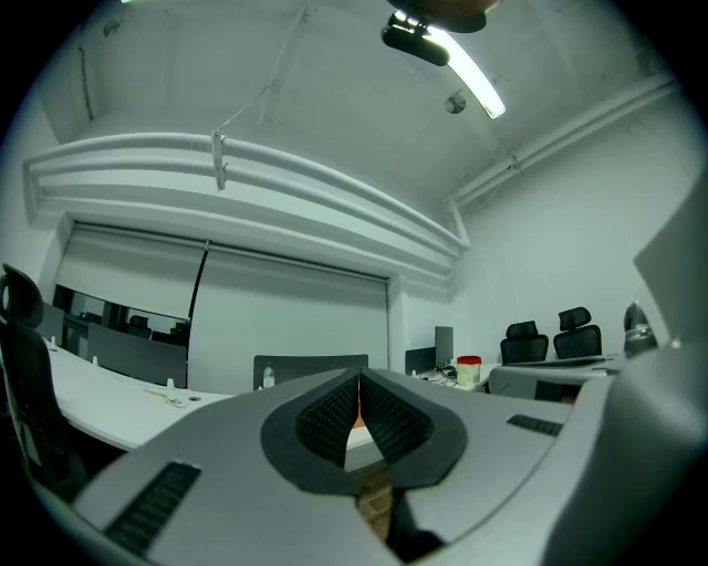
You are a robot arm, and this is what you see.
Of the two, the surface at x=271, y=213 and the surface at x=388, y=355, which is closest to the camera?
The closer one is the surface at x=271, y=213.
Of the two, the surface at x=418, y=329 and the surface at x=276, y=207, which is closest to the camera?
The closer one is the surface at x=276, y=207.
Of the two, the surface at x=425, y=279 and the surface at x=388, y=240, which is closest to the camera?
The closer one is the surface at x=388, y=240.
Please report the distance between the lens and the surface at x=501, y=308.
About 1.67 metres.
